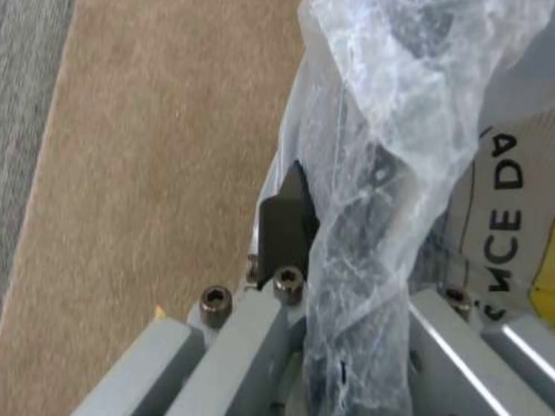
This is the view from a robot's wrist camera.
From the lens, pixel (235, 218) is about 16.8 inches away.
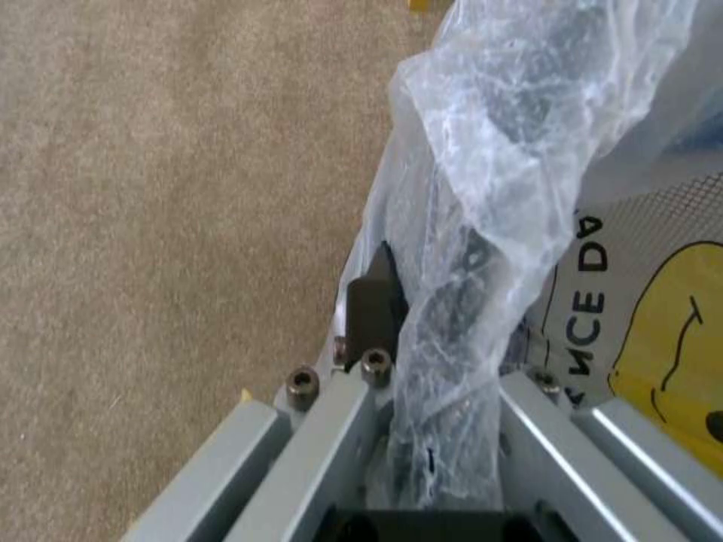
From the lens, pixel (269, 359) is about 15.1 inches away.
